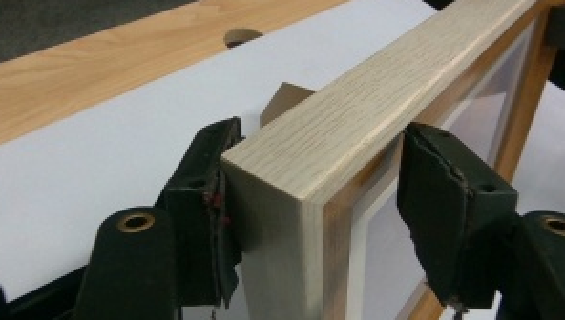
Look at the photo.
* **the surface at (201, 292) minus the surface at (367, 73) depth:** -3.5 cm
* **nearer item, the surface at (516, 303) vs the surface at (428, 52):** The surface at (516, 303)
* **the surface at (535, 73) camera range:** 23.8 cm
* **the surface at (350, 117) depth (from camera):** 9.3 cm
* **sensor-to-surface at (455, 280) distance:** 7.8 cm
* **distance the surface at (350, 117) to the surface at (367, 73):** 2.7 cm
